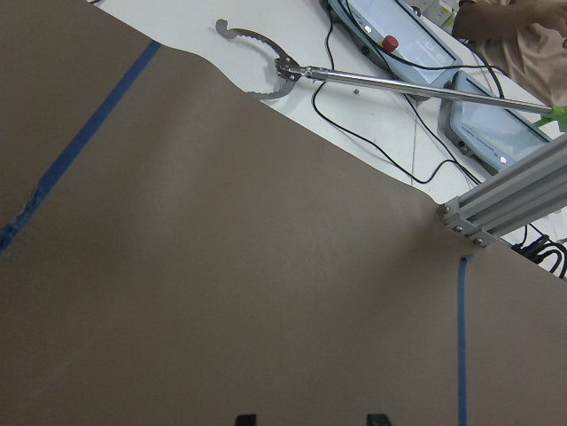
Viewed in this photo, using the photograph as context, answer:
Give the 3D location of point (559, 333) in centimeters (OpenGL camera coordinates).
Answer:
(33.4, -14.3, -49.8)

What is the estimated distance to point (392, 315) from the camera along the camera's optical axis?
0.387 metres

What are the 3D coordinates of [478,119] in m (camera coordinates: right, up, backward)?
(0.393, 0.193, -0.830)

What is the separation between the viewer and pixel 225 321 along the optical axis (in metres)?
0.308

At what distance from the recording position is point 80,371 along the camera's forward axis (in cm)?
25.1

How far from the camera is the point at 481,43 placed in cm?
117.4

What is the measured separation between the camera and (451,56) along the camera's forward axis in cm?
88.5

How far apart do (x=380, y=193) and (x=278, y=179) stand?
128mm

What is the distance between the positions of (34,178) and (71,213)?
0.116 feet

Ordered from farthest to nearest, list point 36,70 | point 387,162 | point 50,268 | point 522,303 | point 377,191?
point 387,162 → point 522,303 → point 377,191 → point 36,70 → point 50,268

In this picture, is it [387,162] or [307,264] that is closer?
[307,264]

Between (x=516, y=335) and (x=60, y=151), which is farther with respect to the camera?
(x=516, y=335)

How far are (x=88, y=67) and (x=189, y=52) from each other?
0.338 feet

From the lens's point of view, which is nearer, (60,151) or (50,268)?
(50,268)

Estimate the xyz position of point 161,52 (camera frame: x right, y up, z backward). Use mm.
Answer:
(-119, 158, -401)

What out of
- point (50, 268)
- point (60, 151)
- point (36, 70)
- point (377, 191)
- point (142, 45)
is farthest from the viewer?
point (377, 191)

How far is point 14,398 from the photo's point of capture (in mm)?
230

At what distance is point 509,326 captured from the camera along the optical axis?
1.505ft

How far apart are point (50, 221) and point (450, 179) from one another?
63.5 cm

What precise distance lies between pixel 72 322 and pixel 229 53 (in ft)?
1.515

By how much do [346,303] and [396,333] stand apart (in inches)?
2.24

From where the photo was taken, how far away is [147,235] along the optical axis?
0.311 m

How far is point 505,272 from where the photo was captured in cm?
50.1
